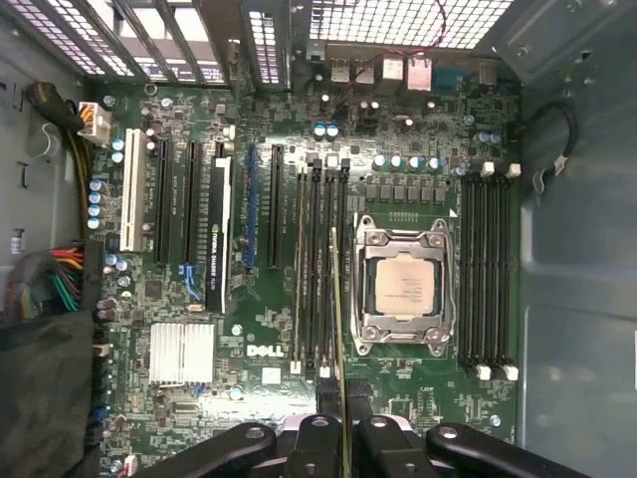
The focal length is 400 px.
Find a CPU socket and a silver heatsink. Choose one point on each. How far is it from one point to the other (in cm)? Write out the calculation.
CPU socket: pixel (401, 291), depth ≈ 28.9 cm
Silver heatsink: pixel (182, 348), depth ≈ 27.8 cm
Gap across the image ≈ 16.2 cm
Depth gap = 28.9 - 27.8 = 1.1 cm
Straight-line distance = sqrt(gap across the image^2 + depth gap^2) = sqrt(16.2^2 + 1.1^2) = 16.2 cm
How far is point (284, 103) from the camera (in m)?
0.297
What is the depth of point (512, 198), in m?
0.302
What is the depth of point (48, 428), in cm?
21.6
